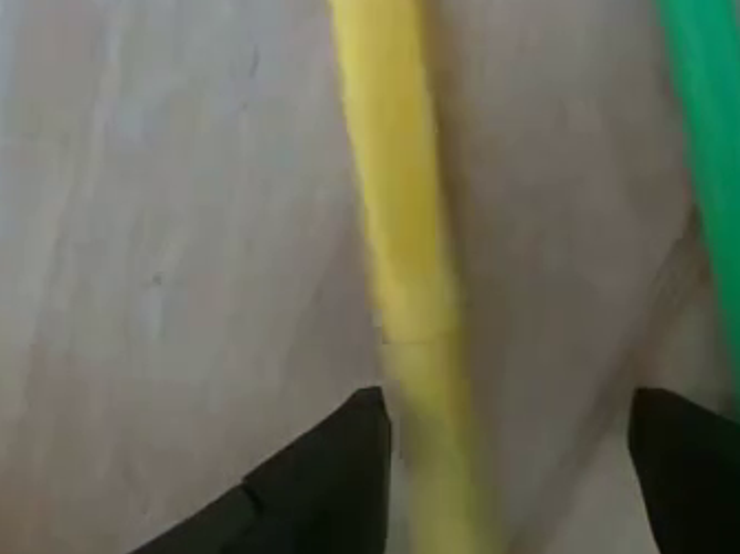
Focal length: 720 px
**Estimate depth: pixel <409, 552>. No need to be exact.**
117 mm

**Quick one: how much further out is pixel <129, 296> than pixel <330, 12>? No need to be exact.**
23 mm

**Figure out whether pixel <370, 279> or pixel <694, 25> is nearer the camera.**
pixel <694, 25>

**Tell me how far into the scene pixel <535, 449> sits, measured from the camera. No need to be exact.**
109 mm

